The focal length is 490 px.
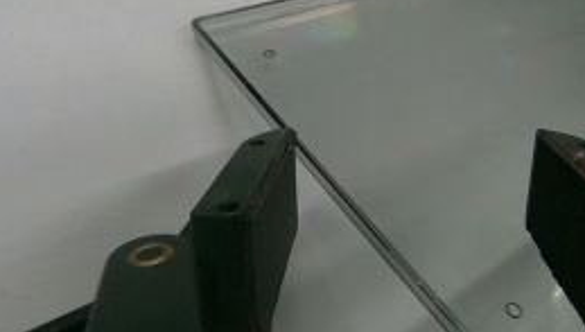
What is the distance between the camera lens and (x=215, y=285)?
6.9 centimetres

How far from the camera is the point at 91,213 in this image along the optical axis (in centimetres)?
11.4

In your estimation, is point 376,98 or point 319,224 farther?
point 376,98

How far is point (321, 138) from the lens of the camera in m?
0.14

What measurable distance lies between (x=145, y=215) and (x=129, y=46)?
0.155ft

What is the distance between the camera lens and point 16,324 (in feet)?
0.34

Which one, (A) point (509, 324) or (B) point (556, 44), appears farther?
(B) point (556, 44)

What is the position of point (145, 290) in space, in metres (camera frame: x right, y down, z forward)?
(-0.017, 0.015, 0.063)

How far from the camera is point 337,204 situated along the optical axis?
125 millimetres

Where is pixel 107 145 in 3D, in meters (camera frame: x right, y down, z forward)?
(-0.043, -0.005, 0.121)

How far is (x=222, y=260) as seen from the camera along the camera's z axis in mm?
69

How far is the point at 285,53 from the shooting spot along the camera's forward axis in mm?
146

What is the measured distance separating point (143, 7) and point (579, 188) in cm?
12.0

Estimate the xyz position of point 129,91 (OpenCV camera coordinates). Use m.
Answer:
(-0.040, -0.019, 0.129)

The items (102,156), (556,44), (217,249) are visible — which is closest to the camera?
(217,249)

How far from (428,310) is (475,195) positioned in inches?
1.57

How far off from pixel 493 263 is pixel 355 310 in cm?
4.4

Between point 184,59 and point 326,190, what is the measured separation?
53 mm

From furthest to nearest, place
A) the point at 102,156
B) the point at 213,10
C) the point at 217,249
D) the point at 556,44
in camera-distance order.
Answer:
1. the point at 556,44
2. the point at 213,10
3. the point at 102,156
4. the point at 217,249

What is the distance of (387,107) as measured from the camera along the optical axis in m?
0.15

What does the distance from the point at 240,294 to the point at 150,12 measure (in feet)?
0.32

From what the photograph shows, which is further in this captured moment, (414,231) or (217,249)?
(414,231)

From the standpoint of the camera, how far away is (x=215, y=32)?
0.14 meters
